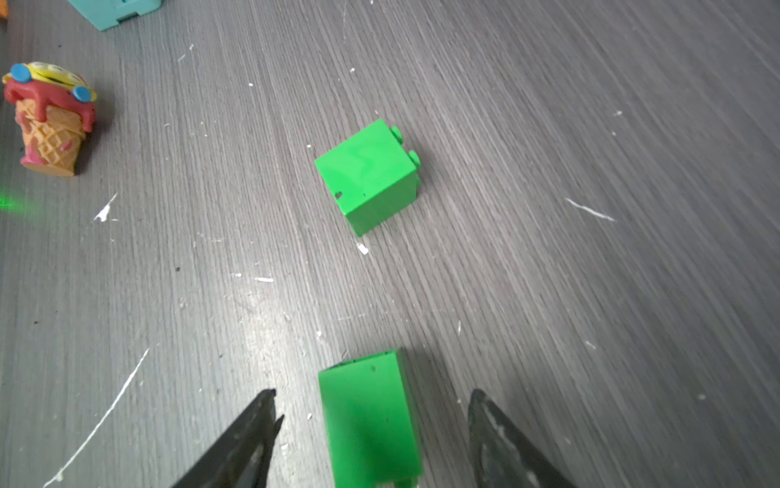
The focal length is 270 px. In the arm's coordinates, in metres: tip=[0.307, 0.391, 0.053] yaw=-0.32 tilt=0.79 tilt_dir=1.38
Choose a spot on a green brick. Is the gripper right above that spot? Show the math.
Green brick: pixel (370, 421)
Spot straight below the gripper: (379, 399)
Gap right in the picture ≈ -0.004 m
Gap up in the picture ≈ -0.007 m
Picture right, in the arm's axes = (cos(yaw), sin(yaw)) = (cos(-0.32), sin(-0.32)) = (0.949, -0.315)
Picture up, in the arm's axes = (-sin(yaw), cos(yaw)) = (0.315, 0.949)
Move = gap right · picture right + gap up · picture up = -0.004 · (0.949, -0.315) + (-0.007) · (0.315, 0.949) = (-0.006, -0.005) m
Goal = tip + move = (0.307, 0.391) + (-0.006, -0.005) = (0.301, 0.386) m
Distance to move = √((-0.006)² + (-0.005)²) = 0.008 m
Lined up (within 0.02 m)? 0.008 < 0.02, so yes
